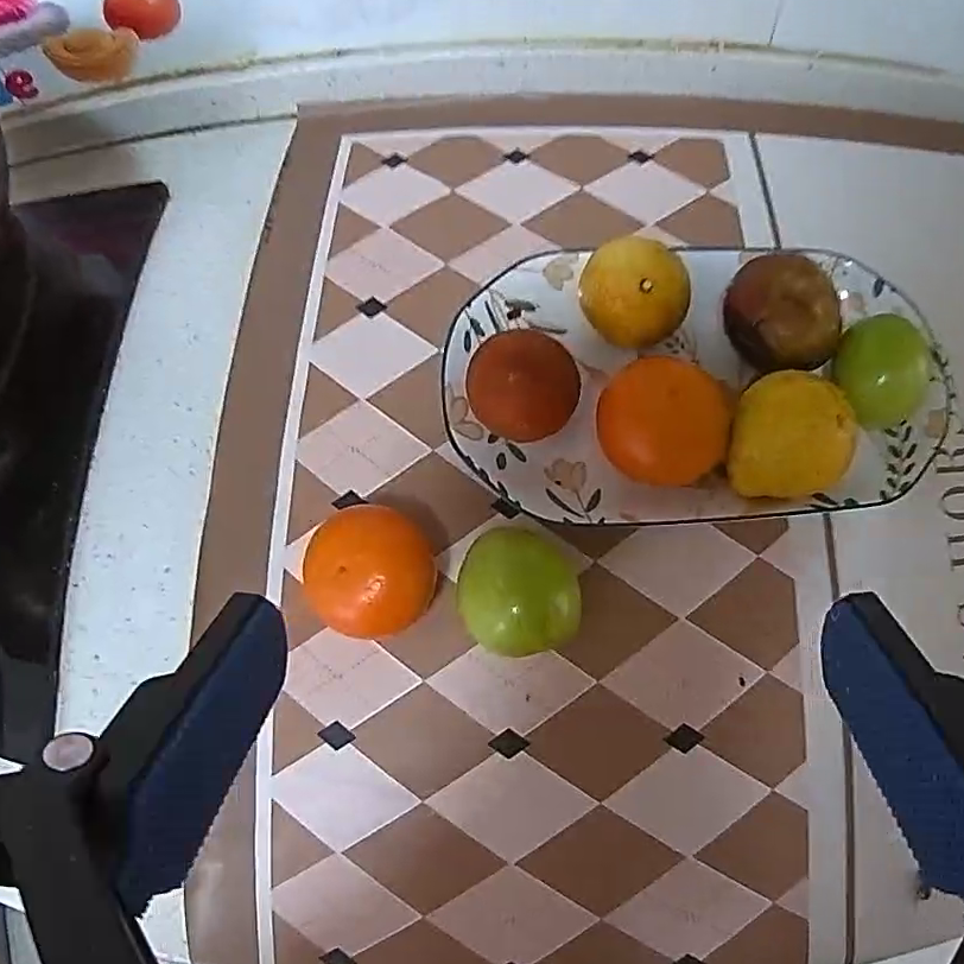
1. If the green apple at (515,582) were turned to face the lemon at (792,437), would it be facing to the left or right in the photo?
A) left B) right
B
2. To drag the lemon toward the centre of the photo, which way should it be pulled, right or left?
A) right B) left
B
